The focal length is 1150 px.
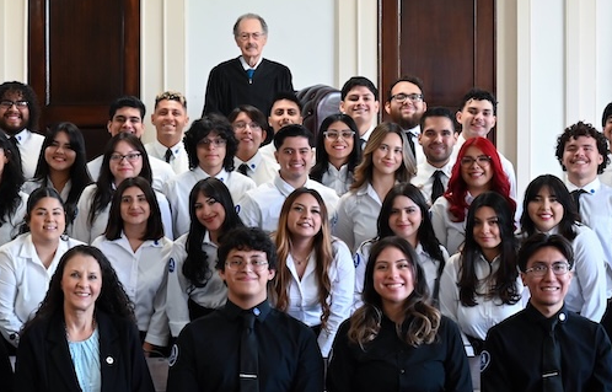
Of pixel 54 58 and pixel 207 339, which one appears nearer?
pixel 207 339

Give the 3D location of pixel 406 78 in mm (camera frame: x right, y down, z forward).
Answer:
(681, -807, 7873)

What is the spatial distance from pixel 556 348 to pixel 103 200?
2.11 meters

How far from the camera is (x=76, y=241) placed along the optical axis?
4.85 m

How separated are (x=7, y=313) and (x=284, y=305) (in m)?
1.08

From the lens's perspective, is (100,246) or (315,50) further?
(315,50)

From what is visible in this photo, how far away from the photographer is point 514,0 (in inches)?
309

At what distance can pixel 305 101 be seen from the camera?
7.25 metres

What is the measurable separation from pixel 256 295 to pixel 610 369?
1.18 m

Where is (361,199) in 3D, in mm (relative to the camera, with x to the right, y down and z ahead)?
(240, 15, 4985)

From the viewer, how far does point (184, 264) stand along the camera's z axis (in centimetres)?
458

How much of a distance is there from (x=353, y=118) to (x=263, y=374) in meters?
2.24

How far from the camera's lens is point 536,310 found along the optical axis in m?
3.90

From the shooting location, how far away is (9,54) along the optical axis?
7.66 meters

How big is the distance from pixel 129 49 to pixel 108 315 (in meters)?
4.12

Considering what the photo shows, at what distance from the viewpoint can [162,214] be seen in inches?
202

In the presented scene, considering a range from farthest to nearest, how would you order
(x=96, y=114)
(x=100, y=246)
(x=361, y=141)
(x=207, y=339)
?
1. (x=96, y=114)
2. (x=361, y=141)
3. (x=100, y=246)
4. (x=207, y=339)

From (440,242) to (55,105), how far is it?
12.3 feet

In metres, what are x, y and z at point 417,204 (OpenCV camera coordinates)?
(0.43, 0.03, 4.53)

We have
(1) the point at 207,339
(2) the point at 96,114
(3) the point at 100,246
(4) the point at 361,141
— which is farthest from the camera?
(2) the point at 96,114

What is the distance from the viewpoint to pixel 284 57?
7853 millimetres

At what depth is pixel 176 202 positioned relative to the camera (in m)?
5.23

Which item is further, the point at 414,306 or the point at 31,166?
the point at 31,166
